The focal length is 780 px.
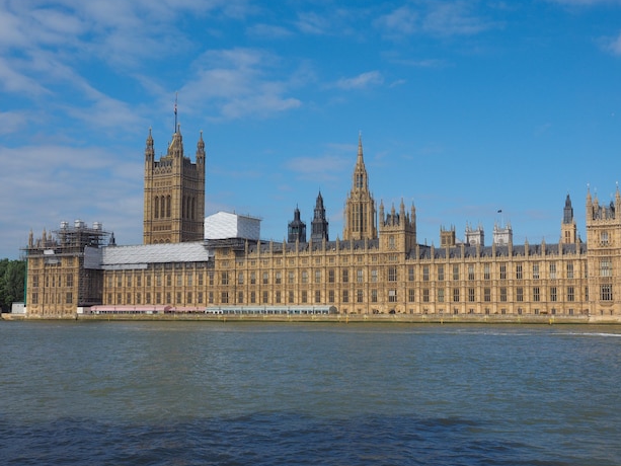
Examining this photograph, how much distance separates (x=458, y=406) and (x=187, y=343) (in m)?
45.9

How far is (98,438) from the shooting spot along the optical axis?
29.4 metres

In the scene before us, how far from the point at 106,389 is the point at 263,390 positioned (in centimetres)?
855

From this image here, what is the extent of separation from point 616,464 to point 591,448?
2315 mm

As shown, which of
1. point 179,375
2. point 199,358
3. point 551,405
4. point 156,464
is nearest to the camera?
point 156,464

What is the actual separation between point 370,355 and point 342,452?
3515 centimetres

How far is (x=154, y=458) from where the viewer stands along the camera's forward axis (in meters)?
26.5

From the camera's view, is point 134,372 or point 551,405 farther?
point 134,372

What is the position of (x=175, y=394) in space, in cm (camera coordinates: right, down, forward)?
(-698, 837, 4045)

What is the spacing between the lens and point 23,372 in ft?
167

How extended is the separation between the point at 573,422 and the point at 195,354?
127 feet

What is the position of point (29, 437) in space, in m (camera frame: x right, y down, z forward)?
(-10.64, 7.74, 29.62)

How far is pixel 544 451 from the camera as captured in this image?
27.7 metres

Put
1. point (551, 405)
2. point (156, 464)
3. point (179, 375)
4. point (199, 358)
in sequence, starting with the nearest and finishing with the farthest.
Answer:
1. point (156, 464)
2. point (551, 405)
3. point (179, 375)
4. point (199, 358)

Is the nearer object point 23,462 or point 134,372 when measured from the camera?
point 23,462

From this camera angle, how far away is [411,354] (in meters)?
62.7

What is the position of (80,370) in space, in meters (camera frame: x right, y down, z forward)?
(-15.30, 9.14, 51.97)

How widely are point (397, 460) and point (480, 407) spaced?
11.1 meters

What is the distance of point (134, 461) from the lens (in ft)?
85.6

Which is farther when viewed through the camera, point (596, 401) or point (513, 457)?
point (596, 401)

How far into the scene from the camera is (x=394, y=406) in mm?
36163

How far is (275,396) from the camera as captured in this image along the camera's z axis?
39.4 m

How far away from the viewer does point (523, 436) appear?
30.1 meters
